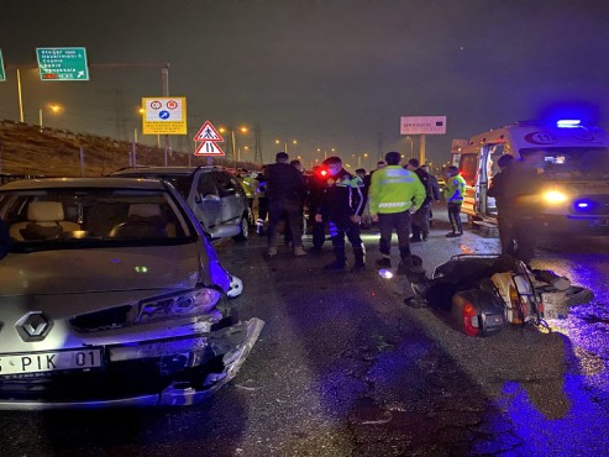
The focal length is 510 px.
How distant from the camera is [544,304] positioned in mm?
4236

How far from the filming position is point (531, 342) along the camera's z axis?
4225 mm

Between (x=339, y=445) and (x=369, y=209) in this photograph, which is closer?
(x=339, y=445)

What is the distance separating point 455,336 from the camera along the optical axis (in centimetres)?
444

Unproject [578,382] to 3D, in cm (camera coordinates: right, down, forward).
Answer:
(190, 107, 344)

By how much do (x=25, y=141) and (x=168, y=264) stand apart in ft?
159

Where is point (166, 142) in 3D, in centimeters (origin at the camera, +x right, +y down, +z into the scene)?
(-522, -326, 2005)

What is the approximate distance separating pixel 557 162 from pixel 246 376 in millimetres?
8366

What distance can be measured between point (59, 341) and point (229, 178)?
8.32 metres

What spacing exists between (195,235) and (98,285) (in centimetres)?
104

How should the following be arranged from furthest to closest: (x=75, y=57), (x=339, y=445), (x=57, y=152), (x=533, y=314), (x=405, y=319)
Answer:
(x=57, y=152)
(x=75, y=57)
(x=405, y=319)
(x=533, y=314)
(x=339, y=445)

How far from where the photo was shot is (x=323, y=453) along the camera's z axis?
2692mm

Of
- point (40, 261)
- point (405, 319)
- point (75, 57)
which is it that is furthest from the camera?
point (75, 57)

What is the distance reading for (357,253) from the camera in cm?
775

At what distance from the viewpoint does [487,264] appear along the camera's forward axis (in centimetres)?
465

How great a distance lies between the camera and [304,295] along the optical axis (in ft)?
20.3

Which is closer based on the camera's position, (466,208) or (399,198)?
(399,198)

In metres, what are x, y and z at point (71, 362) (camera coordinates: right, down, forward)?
(-1.20, 0.69, 2.77)

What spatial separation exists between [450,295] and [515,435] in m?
2.10

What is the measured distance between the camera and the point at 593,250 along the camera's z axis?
8997mm

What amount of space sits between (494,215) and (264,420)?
29.7ft

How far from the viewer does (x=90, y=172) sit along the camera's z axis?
38.9 meters

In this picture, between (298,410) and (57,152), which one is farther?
(57,152)
